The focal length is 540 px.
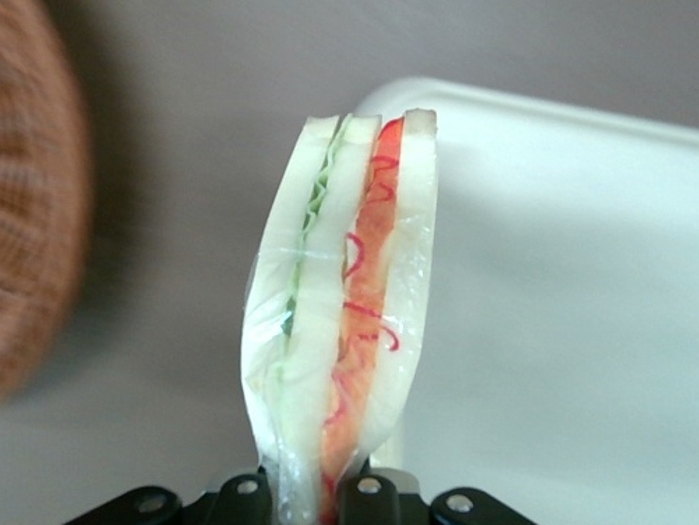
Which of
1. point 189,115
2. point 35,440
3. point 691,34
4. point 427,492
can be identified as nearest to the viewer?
point 691,34

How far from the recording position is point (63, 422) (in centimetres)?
32.7

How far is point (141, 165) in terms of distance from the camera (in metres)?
0.276

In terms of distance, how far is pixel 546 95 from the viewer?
9.44 inches

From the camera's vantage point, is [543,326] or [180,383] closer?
[543,326]

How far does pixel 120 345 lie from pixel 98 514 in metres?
0.214

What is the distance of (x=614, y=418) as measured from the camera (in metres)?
0.274

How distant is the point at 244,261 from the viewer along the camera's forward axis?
0.925 feet

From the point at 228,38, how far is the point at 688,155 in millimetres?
216

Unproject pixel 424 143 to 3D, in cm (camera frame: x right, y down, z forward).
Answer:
(2.4, -3.7, 16.9)

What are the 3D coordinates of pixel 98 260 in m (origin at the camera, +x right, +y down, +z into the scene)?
(-0.135, -0.001, 0.294)

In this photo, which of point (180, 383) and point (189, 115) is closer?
point (189, 115)

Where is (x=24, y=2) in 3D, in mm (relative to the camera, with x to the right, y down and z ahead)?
(-121, -97, 205)

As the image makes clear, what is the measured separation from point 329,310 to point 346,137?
0.220 ft

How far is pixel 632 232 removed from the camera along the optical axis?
0.249 meters

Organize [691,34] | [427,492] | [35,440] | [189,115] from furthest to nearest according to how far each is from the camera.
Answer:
[35,440], [427,492], [189,115], [691,34]

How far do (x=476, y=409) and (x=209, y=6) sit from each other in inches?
9.39

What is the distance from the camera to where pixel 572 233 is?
0.253 metres

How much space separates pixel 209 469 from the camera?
1.053 ft

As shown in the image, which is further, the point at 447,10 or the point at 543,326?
the point at 543,326

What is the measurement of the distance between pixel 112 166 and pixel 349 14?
0.140 m

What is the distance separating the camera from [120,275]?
0.294 metres

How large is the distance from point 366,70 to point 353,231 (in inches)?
5.00
